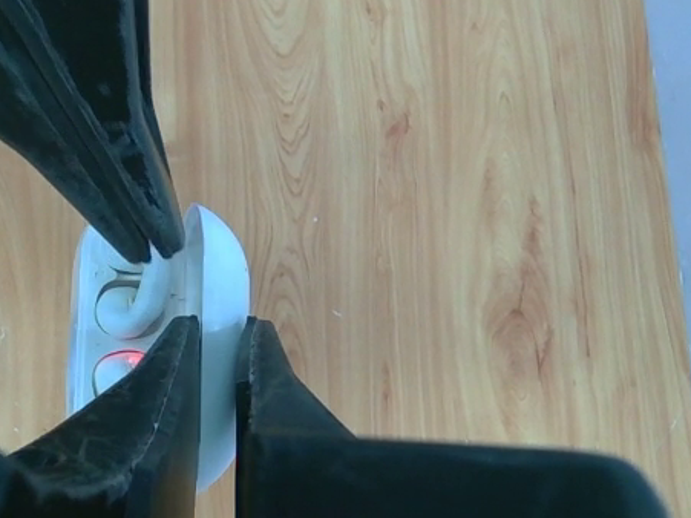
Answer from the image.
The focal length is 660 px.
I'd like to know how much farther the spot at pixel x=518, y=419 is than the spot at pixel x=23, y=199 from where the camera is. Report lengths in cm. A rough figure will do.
11
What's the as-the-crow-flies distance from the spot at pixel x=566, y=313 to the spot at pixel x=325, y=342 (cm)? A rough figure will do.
19
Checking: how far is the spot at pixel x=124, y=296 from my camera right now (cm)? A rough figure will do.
15
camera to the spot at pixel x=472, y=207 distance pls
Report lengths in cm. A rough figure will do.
50
